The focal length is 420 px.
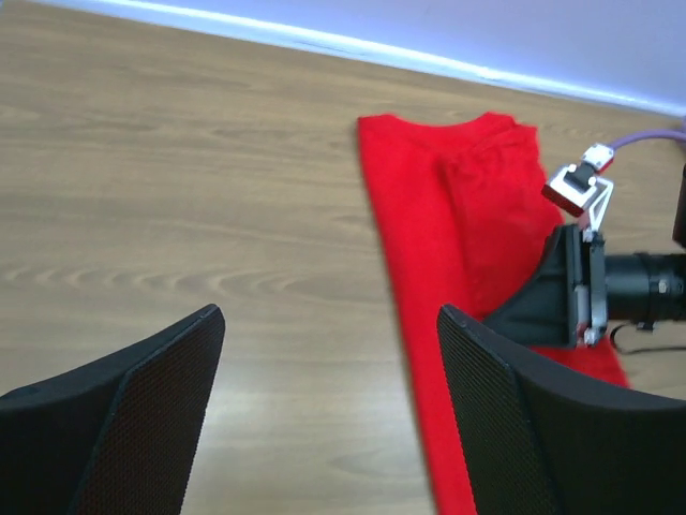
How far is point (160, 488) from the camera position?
100 millimetres

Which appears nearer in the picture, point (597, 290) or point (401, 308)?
point (597, 290)

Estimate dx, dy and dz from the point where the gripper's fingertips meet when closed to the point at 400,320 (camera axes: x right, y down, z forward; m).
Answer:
(0.057, 0.035, 0.240)

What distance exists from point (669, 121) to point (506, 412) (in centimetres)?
73.6

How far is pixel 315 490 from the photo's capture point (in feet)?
1.039

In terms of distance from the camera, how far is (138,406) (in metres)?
0.090

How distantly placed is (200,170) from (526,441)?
397mm

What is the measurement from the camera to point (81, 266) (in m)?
0.348

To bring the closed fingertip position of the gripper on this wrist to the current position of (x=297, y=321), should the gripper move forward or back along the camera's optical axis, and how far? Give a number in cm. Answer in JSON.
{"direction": "forward", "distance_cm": 22.0}

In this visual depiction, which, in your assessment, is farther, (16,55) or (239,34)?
(239,34)

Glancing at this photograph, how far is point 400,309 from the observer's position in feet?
1.285

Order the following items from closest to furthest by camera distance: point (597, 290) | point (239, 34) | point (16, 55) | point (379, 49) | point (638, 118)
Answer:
point (597, 290)
point (16, 55)
point (239, 34)
point (379, 49)
point (638, 118)

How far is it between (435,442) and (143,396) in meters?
0.306

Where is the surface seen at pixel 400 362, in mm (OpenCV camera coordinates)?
(49, 88, 373)

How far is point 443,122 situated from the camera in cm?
51.1

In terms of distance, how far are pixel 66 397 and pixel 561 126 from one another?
2.059 feet

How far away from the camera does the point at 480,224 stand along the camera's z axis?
44.8cm

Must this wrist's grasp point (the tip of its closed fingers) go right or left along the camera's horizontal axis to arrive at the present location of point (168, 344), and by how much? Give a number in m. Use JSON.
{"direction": "left", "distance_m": 0.039}

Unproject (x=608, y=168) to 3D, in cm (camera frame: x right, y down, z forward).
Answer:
(34.4, -12.3, 54.4)

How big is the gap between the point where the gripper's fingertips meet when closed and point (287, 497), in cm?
22.8

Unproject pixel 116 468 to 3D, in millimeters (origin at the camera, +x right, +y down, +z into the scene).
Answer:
(-45, 40, 82)

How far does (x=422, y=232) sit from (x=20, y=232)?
361mm

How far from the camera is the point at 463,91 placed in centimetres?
54.3

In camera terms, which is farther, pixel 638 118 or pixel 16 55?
pixel 638 118

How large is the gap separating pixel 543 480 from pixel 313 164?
15.86 inches

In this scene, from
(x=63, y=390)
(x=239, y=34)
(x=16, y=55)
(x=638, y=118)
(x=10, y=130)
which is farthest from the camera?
(x=638, y=118)

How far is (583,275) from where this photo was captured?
33.7 centimetres
